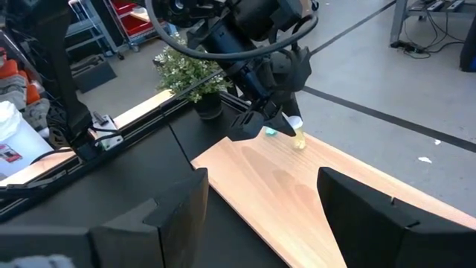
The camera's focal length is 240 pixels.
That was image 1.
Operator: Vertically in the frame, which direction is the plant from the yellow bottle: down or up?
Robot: up
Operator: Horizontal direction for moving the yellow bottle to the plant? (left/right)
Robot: left
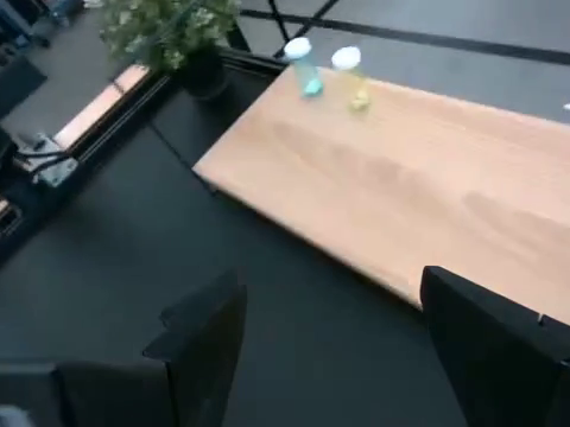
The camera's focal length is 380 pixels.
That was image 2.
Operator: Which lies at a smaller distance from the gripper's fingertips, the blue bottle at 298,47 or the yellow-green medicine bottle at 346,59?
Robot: yellow-green medicine bottle
